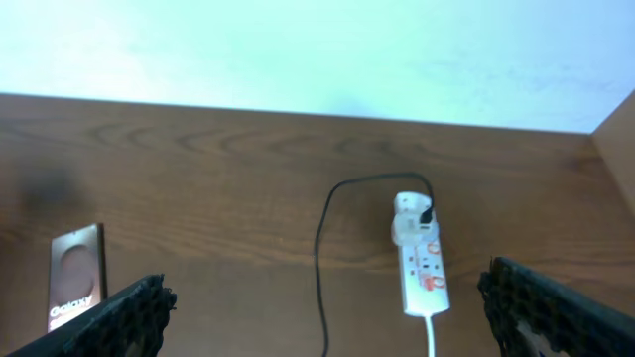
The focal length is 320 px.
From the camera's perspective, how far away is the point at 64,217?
57.2 cm

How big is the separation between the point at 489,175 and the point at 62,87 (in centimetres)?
94.6

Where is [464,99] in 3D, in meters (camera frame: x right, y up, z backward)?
(0.311, 0.160, -0.662)

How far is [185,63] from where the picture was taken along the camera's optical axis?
64.5cm

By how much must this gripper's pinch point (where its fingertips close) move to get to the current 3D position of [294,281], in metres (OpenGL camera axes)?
(-0.032, -0.131, -0.418)

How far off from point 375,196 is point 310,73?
10.88 inches

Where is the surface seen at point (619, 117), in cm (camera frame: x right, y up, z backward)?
(59.8, 11.7, -62.6)

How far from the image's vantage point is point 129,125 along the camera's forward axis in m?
0.701

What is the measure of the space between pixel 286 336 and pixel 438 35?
1.803 ft

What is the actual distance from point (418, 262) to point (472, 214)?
16.0cm

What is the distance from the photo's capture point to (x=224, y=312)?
48.5 centimetres

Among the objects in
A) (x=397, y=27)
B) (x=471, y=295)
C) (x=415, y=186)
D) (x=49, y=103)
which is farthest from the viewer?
(x=49, y=103)

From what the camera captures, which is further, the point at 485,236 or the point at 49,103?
the point at 49,103

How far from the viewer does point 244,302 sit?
1.618ft

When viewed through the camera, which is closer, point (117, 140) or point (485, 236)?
point (485, 236)

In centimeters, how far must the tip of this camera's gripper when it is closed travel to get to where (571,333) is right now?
6.0

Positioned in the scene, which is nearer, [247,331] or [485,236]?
[247,331]

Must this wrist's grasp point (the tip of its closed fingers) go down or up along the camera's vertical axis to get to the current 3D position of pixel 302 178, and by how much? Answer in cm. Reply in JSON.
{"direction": "up", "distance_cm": 3.3}

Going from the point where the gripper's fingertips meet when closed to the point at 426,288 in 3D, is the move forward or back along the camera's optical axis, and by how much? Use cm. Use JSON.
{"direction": "forward", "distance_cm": 38.8}

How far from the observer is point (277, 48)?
60.2cm

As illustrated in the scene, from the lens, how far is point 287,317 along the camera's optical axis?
48.2 centimetres

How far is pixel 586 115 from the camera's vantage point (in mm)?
662

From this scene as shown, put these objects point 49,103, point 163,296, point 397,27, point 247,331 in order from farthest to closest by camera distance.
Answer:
point 49,103 > point 397,27 > point 247,331 > point 163,296

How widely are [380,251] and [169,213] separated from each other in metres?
0.380

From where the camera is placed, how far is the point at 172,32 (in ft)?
1.935

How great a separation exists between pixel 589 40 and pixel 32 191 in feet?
3.379

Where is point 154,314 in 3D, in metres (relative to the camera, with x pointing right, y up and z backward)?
(-0.043, -0.037, -0.086)
